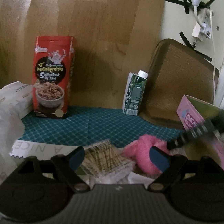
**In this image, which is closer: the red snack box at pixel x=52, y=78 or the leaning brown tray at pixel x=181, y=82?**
the red snack box

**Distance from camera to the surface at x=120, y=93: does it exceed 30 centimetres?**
yes

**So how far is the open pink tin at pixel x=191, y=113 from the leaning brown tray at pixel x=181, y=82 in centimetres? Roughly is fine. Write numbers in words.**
fifteen centimetres

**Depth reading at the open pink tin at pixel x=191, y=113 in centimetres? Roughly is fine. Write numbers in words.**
thirty centimetres

